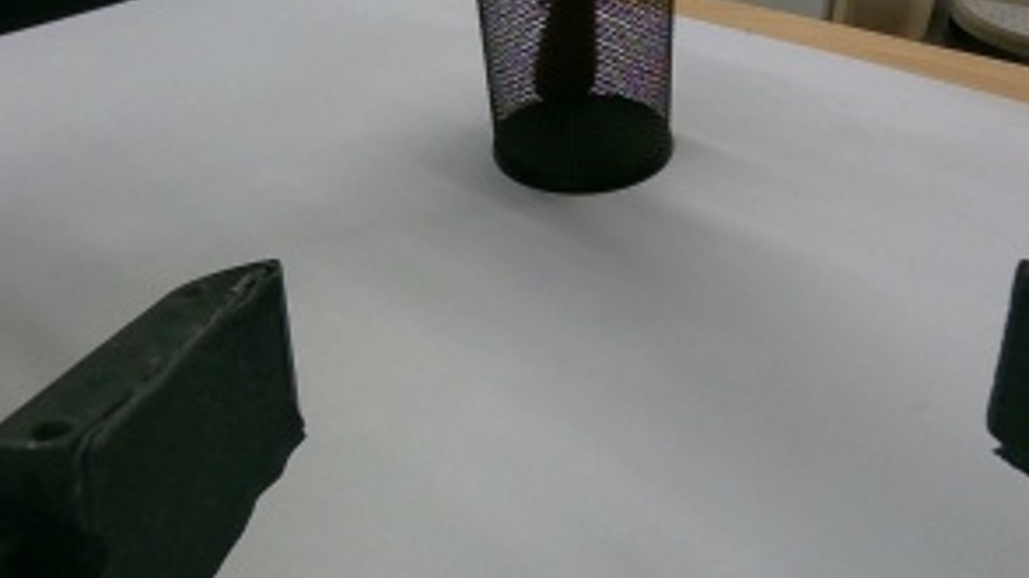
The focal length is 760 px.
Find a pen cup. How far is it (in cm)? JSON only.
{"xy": [575, 29], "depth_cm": 28.5}
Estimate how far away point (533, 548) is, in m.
0.19
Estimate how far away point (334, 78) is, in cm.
42.9
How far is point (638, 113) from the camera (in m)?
0.31
